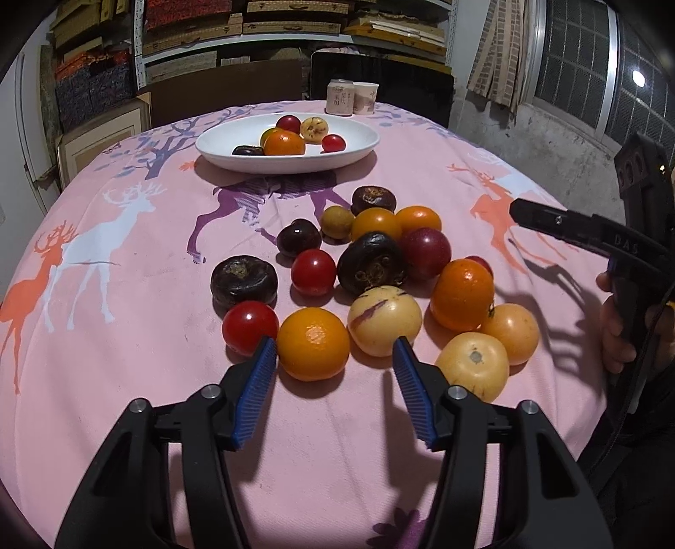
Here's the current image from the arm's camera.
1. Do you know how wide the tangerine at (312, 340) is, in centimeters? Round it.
3 centimeters
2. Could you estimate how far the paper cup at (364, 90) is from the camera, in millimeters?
501 millimeters
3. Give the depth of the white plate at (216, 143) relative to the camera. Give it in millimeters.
313 millimeters
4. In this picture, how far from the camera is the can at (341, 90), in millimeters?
477 millimeters
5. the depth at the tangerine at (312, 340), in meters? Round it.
0.11 meters
